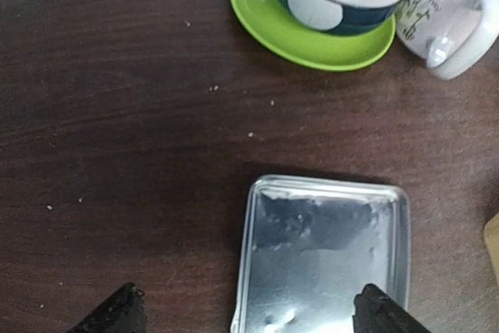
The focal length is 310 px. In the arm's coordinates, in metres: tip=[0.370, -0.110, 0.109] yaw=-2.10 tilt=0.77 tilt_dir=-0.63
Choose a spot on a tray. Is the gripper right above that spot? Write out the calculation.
Tray: at (322, 238)
Going straight down, the gripper lands at: (234, 277)
Offset right in the image ≈ 0.059 m
Offset up in the image ≈ 0.025 m
Image right, in the arm's axes = (cos(yaw), sin(yaw)) = (cos(-2.10), sin(-2.10)) = (-0.505, -0.863)
Image up, in the arm's axes = (-sin(yaw), cos(yaw)) = (0.863, -0.505)
Move = offset right × image right + offset up × image up = 0.059 × (-0.505, -0.863) + 0.025 × (0.863, -0.505) = (-0.008, -0.064) m
New position = tip + move = (0.370, -0.110) + (-0.008, -0.064) = (0.362, -0.174) m
Length of the move = √((-0.008)² + (-0.064)²) = 0.064 m
Lined up (within 0.02 m)? 0.064 ≥ 0.02, so no
